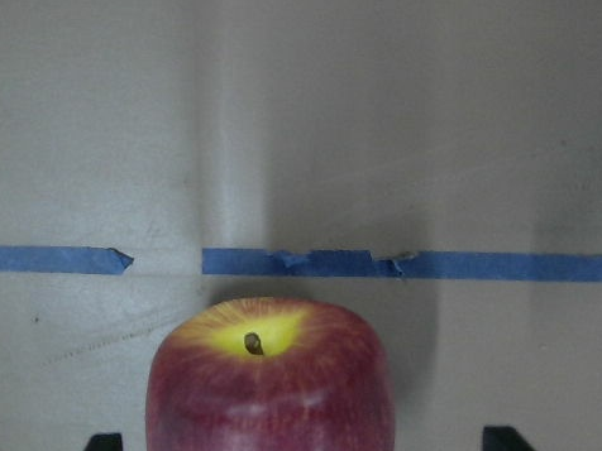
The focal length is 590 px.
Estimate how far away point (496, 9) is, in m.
0.18
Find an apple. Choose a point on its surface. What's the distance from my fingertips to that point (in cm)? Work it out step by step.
Where the fingertips would meet: at (299, 444), depth ~ 16.0 cm
Apple: at (271, 396), depth ~ 14.9 cm
Forward = object depth - fingertip depth = 14.9 - 16.0 = -1.1 cm
Right of the fingertips ~ -0.8 cm
Down from the fingertips ~ -1.6 cm
Straight-line distance = sqrt(forward**2 + right**2 + down**2) = sqrt((-1.1)**2 + (-0.8)**2 + (-1.6)**2) = 2.1 cm
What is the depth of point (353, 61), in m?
0.18
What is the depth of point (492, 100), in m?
0.18
